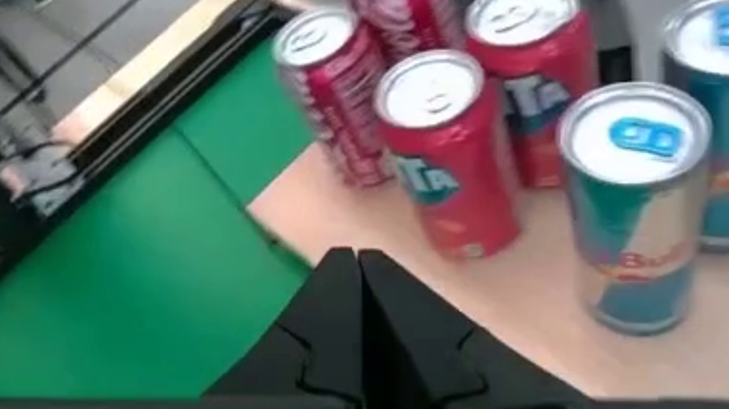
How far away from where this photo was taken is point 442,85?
1.058ft

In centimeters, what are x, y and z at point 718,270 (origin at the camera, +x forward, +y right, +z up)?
(34.7, 18.4, -3.4)

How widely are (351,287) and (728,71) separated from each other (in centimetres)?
23.0

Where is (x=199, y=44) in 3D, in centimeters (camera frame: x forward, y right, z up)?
(71.3, -19.6, 19.0)

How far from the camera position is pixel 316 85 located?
0.37m

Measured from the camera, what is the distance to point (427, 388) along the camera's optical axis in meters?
0.07

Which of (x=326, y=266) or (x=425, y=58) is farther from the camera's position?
(x=425, y=58)

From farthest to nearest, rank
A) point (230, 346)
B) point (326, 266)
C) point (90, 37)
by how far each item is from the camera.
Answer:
point (90, 37)
point (230, 346)
point (326, 266)

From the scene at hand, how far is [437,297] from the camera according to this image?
8.6 cm

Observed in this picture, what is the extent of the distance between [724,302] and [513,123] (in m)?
0.14

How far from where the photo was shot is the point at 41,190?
63.0 cm

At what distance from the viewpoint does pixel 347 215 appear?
44.9 cm

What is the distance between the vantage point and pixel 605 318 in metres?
0.34

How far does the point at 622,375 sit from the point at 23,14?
3.62 m

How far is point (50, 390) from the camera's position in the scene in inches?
19.55

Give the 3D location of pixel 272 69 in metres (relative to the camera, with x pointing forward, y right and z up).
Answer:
(0.659, -0.100, 0.146)

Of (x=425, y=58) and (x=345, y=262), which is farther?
(x=425, y=58)

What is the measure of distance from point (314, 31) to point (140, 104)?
379 millimetres

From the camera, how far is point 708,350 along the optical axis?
1.070ft

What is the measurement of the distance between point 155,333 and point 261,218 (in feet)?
0.44

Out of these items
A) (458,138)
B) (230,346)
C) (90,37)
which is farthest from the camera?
(90,37)

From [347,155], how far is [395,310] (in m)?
0.34

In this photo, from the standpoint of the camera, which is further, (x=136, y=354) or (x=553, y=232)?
(x=136, y=354)
